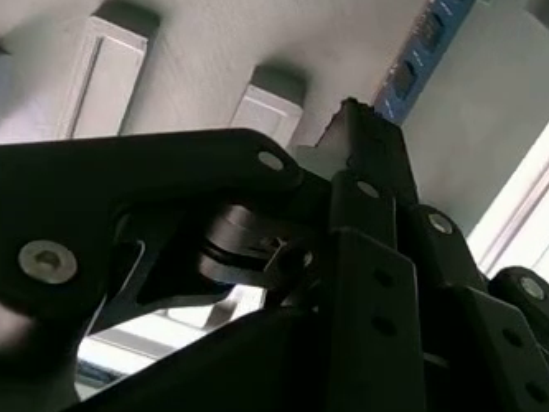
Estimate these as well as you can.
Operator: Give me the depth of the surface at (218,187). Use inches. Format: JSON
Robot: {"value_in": 4.2}
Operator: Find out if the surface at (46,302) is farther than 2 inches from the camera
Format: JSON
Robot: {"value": true}
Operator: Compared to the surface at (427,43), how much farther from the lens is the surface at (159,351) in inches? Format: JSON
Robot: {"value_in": 4.0}
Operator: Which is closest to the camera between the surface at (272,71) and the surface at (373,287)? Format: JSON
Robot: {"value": "surface at (373,287)"}
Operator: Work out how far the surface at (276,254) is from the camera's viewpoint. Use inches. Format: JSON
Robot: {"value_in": 4.5}
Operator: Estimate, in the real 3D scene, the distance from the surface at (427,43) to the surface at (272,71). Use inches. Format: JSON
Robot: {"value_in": 1.9}
